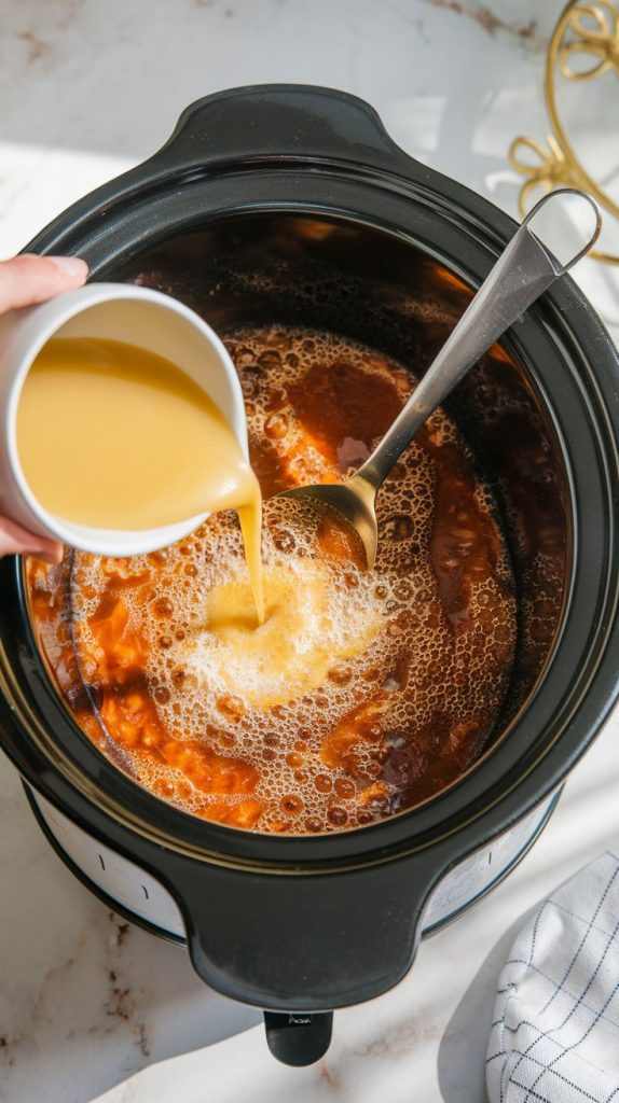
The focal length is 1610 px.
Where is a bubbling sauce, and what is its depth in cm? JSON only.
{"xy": [325, 628], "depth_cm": 83.4}
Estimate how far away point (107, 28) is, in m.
0.961
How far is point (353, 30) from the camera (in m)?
0.967
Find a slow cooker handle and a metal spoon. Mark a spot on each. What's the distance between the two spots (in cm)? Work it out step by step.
Slow cooker handle: at (283, 130), depth ≈ 74.5 cm
Metal spoon: at (453, 366), depth ≈ 76.4 cm
Offset in the image plane ≈ 13.4 cm
Depth offset = 76.4 - 74.5 = 1.9 cm
Total distance = sqrt(offset in the image plane^2 + depth offset^2) = sqrt(13.4^2 + 1.9^2) = 13.5 cm
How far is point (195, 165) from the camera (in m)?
0.739
